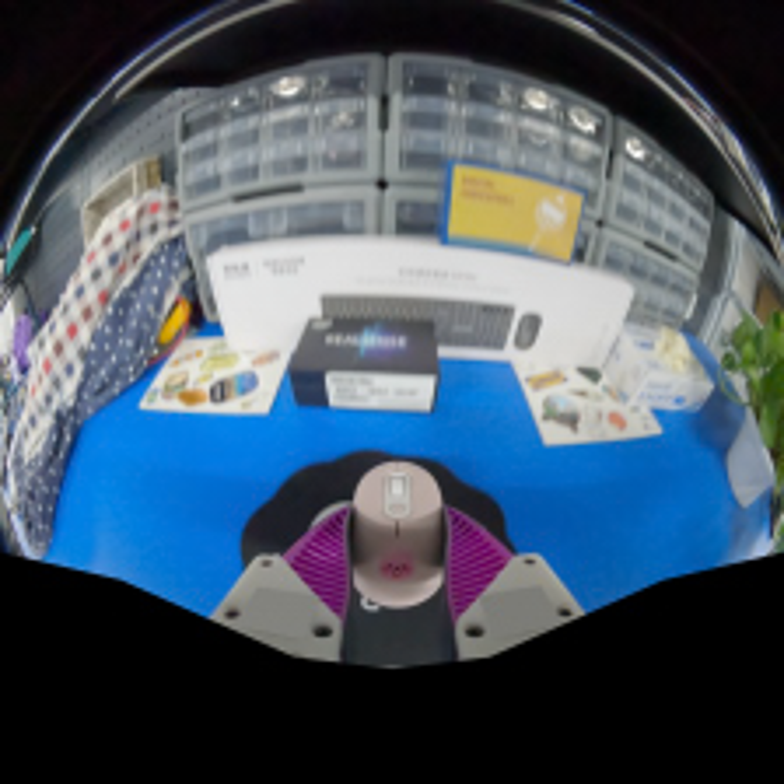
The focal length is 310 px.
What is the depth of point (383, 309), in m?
0.340
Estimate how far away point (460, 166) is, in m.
0.224
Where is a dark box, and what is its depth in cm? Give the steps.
Position in the image: (337, 362)
Endpoints: (292, 361), (435, 367)
Apparent span = √((435 − 292)² + (367 − 361)²) = 143 px
Actual span ≈ 14.1 cm
Depth = focal length × actual span ÷ apparent span = 310 × 14.1 ÷ 143 = 30.6 cm
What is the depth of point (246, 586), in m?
0.073
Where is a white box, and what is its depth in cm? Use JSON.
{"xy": [631, 365], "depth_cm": 31.4}
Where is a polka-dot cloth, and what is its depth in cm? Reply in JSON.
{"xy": [145, 306], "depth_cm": 30.6}
